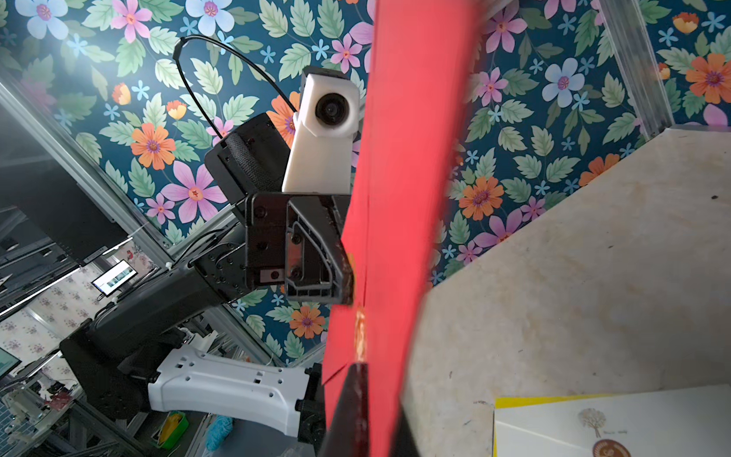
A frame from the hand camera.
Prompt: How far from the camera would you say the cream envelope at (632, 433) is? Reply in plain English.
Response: Its depth is about 304 millimetres.

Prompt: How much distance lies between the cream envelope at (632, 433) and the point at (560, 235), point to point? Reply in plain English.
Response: Around 321 millimetres, point to point.

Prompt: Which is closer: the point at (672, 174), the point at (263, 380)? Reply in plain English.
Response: The point at (263, 380) sits closer.

